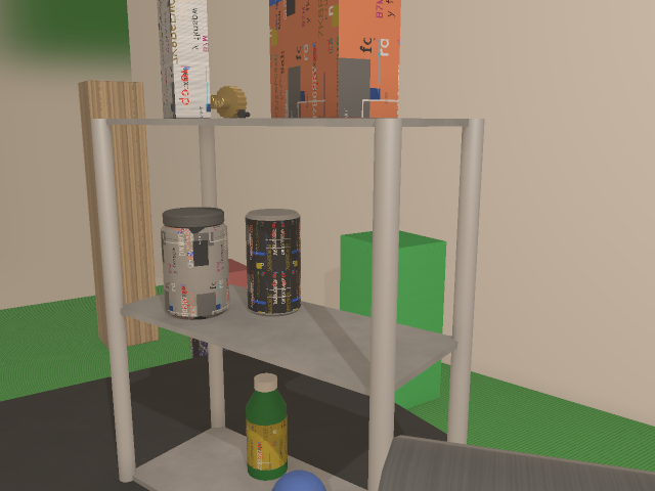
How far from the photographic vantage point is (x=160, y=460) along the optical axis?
81.7cm

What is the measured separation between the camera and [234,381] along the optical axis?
3.557 feet

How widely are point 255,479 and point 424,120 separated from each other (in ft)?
1.723

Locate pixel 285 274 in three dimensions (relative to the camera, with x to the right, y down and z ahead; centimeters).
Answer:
(-5.0, 3.4, 69.5)

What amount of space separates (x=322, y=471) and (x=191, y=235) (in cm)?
37.0

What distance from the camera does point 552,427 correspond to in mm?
2595

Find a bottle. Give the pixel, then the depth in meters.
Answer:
[266, 430], 0.758 meters

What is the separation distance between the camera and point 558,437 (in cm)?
251.1

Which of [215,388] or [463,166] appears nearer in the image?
[463,166]

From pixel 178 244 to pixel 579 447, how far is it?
2294 millimetres

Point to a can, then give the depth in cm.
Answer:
(273,261), 68.8 cm

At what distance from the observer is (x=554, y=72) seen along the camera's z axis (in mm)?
2648

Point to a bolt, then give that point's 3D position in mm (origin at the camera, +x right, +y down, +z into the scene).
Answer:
(228, 101), at (-117, -170, 696)

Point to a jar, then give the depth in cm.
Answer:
[194,262], 67.4 cm

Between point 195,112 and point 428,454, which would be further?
point 195,112

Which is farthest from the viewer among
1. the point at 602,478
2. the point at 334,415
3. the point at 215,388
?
the point at 334,415

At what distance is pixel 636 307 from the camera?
101.40 inches

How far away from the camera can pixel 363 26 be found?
1.650 ft

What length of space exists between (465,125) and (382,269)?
19.1 centimetres

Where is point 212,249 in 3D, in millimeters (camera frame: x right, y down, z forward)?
(-133, 4, 681)

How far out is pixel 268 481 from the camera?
77.1cm
